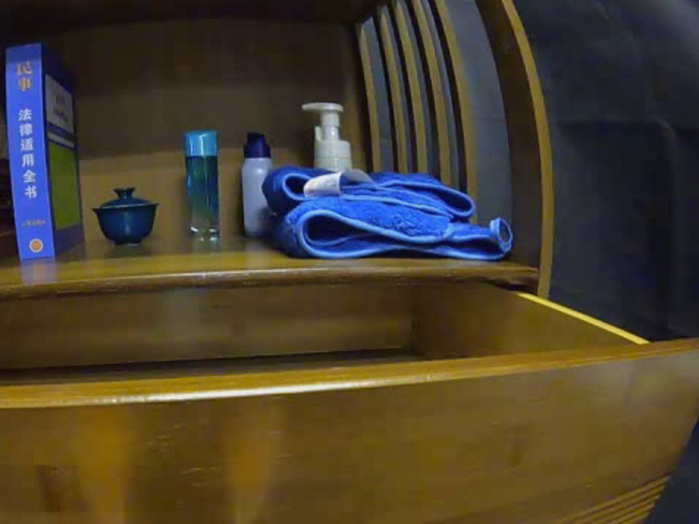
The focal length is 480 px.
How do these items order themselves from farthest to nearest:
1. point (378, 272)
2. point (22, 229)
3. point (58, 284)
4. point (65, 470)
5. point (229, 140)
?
1. point (229, 140)
2. point (22, 229)
3. point (378, 272)
4. point (58, 284)
5. point (65, 470)

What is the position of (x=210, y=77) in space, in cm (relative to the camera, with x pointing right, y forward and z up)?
(-15.7, 58.5, 29.0)

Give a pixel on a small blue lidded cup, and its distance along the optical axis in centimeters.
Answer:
[125, 216], 45.6 centimeters

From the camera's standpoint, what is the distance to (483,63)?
3.114ft

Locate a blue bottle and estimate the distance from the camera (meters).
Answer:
[198,181], 0.504 meters

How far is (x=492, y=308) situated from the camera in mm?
349

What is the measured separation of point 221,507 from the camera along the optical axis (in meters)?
0.118

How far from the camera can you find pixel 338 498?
13.0 centimetres

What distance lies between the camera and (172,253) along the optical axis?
37.5 centimetres

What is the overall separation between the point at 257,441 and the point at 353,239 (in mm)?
244

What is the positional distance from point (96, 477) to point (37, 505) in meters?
0.023

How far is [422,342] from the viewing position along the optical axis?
1.445ft

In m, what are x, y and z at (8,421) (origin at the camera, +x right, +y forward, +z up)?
(-0.088, 0.096, -0.046)

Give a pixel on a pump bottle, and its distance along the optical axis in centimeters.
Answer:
(326, 135), 55.2 centimeters

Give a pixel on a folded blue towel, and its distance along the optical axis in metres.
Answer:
[384,216], 0.349 metres

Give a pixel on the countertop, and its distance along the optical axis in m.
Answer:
[175,272], 0.272 m

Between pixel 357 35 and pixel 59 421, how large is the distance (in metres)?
0.686

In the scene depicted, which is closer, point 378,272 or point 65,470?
point 65,470

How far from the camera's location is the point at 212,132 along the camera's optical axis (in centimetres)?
49.5

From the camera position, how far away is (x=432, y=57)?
472mm

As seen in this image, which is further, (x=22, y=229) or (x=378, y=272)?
(x=22, y=229)

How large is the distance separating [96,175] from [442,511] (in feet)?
1.889

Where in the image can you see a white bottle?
(256, 187)
